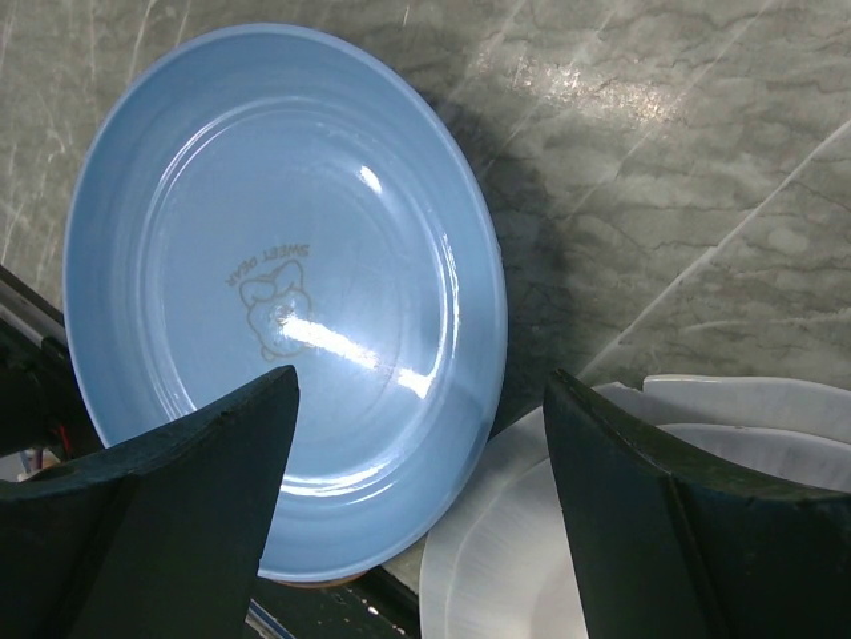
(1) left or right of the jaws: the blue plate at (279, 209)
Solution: left
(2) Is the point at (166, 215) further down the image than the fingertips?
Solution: no
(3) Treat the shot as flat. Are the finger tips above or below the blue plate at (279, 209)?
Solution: below
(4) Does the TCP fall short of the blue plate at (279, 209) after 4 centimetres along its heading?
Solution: yes
